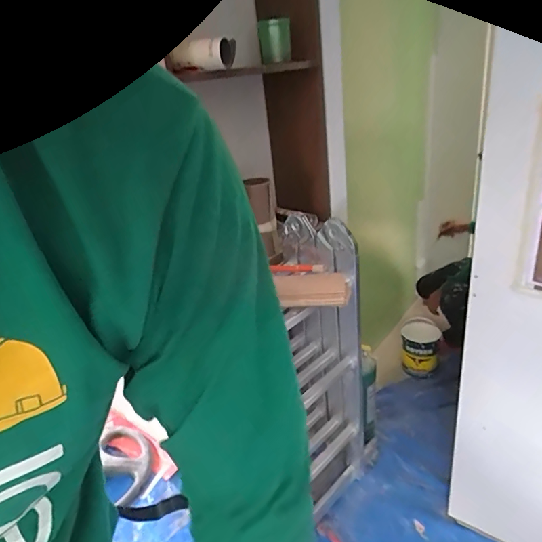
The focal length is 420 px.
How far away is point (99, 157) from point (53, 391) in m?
0.116

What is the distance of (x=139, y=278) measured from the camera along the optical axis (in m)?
0.201

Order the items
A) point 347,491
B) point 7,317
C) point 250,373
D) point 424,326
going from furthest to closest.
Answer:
point 424,326, point 347,491, point 250,373, point 7,317

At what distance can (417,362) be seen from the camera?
6.446 ft

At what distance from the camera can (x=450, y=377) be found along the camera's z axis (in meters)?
1.789

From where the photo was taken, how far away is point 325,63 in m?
1.392

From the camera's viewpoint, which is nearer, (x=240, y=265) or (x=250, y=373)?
(x=240, y=265)

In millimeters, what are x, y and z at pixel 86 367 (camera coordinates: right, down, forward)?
(-92, 48, 212)

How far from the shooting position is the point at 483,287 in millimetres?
1042

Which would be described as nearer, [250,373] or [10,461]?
[10,461]

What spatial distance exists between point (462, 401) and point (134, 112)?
1.287 meters

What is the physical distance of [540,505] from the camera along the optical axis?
1191 mm

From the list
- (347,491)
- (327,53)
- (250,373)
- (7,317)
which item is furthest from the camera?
(347,491)

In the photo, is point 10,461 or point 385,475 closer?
point 10,461

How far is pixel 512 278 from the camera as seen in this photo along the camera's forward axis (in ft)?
3.123

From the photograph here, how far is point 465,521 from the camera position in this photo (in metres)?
1.334

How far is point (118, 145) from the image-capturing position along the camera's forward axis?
0.194m

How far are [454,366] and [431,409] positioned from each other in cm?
22.9

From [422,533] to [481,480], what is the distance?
0.260 m

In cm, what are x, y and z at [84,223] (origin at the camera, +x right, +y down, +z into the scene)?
(-8.2, -2.1, 18.7)

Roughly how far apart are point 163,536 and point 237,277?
148.2cm

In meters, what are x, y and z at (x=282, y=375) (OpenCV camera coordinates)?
(0.009, 0.075, 0.304)

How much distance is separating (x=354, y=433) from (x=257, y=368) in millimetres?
1287
